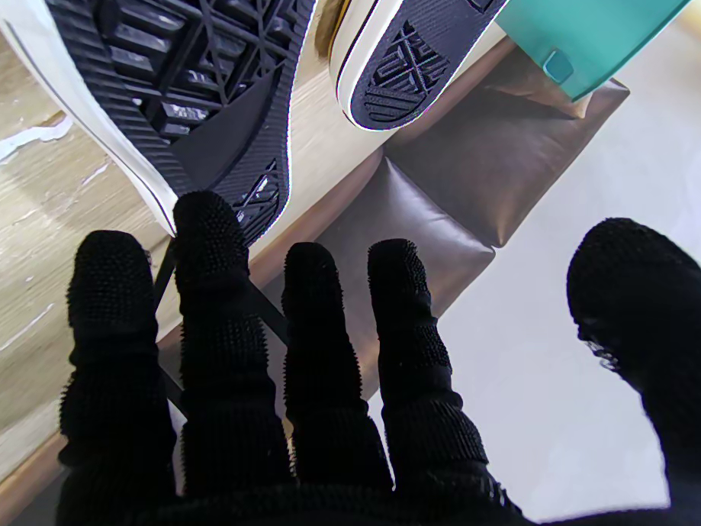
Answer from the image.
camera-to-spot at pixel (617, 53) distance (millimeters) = 349
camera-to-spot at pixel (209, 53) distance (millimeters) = 106
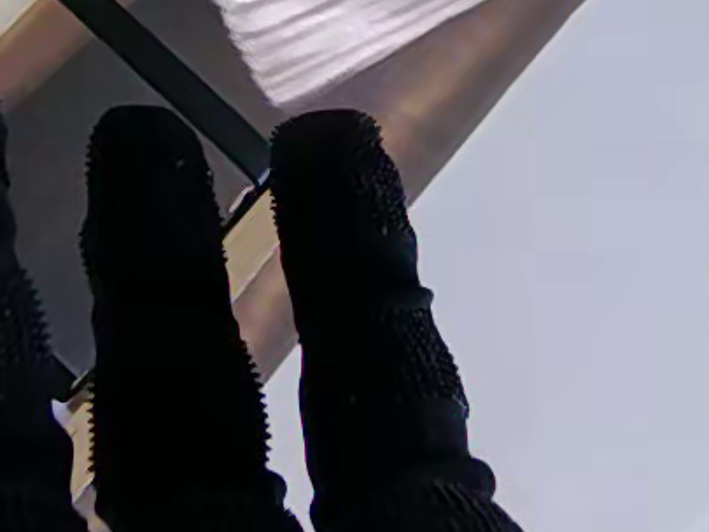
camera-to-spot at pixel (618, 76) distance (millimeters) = 541
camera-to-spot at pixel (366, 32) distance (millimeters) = 169
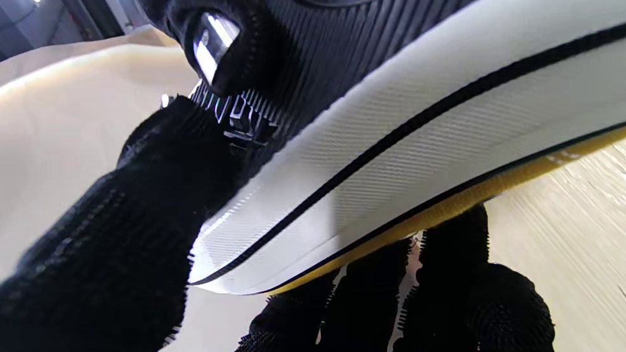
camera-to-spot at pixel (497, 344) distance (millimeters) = 88
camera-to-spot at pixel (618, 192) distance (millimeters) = 184
